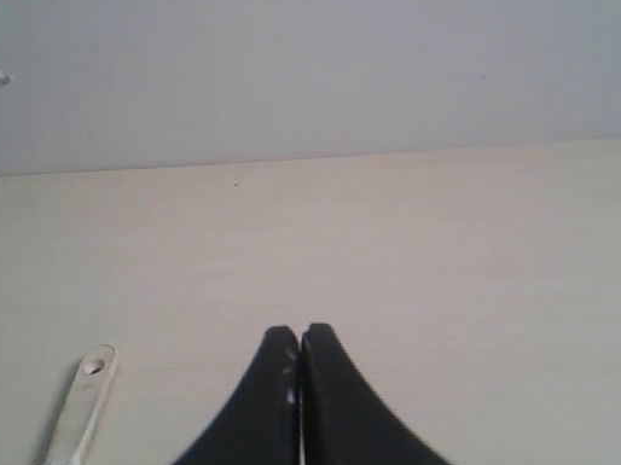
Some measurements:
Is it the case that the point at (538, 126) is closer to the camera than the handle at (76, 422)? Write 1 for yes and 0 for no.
0

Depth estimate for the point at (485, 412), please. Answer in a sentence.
From the lens, the point at (485, 412) is about 36.6 cm away.

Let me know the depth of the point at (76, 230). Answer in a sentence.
The distance from the camera to the point at (76, 230) is 59.8 cm.

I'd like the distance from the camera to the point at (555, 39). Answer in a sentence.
Looking through the camera, the point at (555, 39) is about 60.0 cm away.

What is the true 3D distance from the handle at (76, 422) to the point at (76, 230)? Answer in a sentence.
distance from the handle at (76, 422) to the point at (76, 230) is roughly 26.3 cm

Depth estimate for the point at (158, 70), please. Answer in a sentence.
The estimated depth of the point at (158, 70) from the camera is 64.5 cm.

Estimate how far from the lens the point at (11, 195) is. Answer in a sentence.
Relative to the camera, the point at (11, 195) sits at a depth of 67.8 cm.

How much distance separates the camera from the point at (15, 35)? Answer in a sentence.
Seen from the camera, the point at (15, 35) lies at a depth of 63.5 cm.

